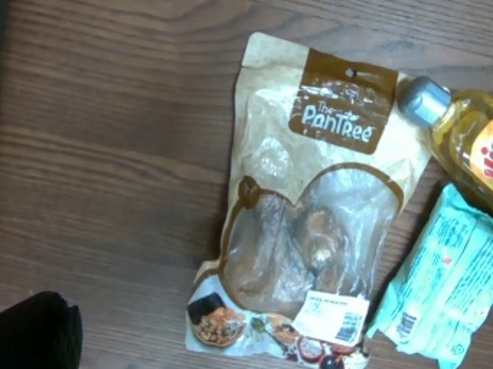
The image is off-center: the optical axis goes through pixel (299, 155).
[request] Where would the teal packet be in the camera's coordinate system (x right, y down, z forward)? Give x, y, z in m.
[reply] [0.118, 0.078, 0.337]
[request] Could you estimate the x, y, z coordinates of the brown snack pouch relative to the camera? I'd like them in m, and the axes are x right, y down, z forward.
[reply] [0.023, -0.001, 0.334]
